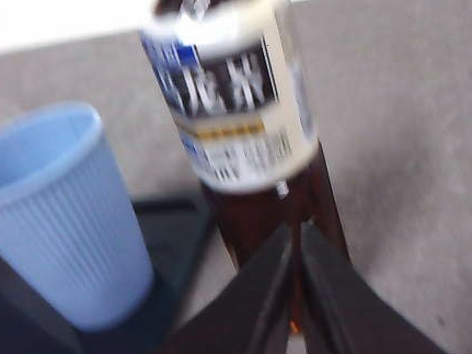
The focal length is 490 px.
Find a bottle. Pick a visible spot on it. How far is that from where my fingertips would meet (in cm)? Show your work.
Where the fingertips would meet: at (297, 240), depth ≈ 12.3 cm
Bottle: at (217, 38), depth ≈ 17.5 cm
Ahead = object depth − fingertip depth = 17.5 − 12.3 = 5.2 cm
Right of the fingertips ≈ -2.8 cm
Down from the fingertips ≈ -5.9 cm
Total distance = √(ahead² + right² + down²) = √(5.2² + (-2.8)² + (-5.9)²) = 8.3 cm
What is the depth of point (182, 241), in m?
0.332
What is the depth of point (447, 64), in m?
0.462
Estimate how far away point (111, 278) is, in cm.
27.5
